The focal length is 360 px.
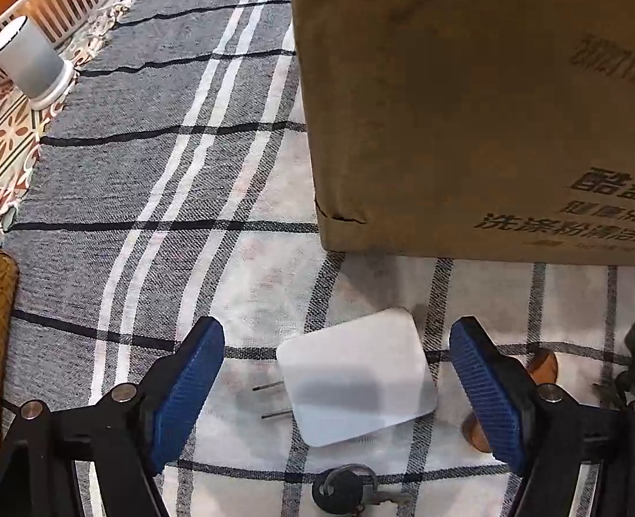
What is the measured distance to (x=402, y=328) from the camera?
0.130m

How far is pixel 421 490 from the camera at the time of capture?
132 millimetres

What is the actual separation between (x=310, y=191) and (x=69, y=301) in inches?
5.85

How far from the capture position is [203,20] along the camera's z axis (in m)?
0.211

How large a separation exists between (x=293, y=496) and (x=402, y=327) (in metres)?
0.093

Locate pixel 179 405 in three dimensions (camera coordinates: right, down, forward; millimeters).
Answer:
(-35, 38, 81)

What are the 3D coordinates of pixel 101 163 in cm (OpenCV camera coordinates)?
(-13.3, -5.4, 18.4)

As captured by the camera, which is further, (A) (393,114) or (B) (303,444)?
(B) (303,444)

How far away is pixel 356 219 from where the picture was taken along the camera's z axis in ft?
0.371

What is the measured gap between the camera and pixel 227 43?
0.201 metres

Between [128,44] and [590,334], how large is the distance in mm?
361

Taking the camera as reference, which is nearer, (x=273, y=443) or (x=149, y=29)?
(x=273, y=443)

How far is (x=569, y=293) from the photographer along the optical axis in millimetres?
149

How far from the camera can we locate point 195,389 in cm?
9.2

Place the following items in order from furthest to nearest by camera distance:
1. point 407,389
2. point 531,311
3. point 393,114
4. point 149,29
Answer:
point 149,29 → point 531,311 → point 407,389 → point 393,114

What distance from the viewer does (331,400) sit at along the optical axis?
0.412 feet

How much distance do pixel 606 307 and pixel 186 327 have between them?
0.216 meters

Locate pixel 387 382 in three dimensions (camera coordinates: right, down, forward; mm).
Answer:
(26, 47, 126)

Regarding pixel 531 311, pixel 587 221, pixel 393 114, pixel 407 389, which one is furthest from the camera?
pixel 531 311

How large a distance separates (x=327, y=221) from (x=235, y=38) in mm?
168

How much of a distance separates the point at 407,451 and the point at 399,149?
129mm

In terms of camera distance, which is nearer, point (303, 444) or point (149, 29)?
point (303, 444)

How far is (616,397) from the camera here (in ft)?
0.414
